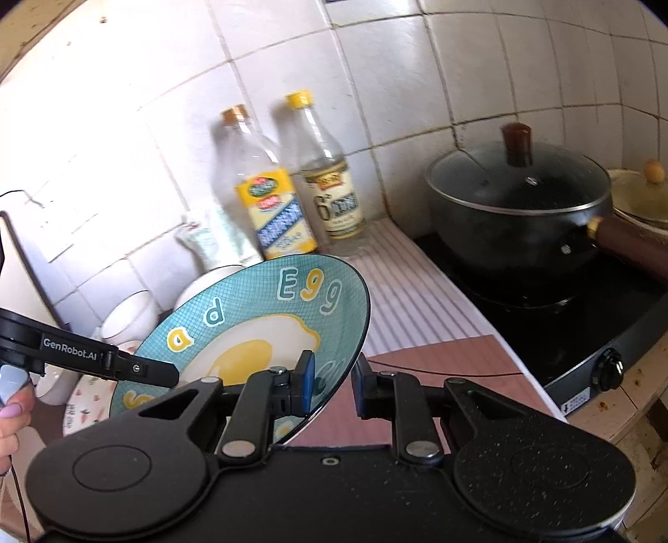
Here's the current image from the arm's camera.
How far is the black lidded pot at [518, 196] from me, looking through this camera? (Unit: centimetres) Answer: 25.7
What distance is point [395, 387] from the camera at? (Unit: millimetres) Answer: 87
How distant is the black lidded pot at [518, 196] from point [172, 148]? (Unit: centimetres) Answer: 45.4
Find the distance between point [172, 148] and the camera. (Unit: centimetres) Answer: 38.5
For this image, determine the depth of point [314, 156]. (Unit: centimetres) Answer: 38.8
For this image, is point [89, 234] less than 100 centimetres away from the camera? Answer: Yes
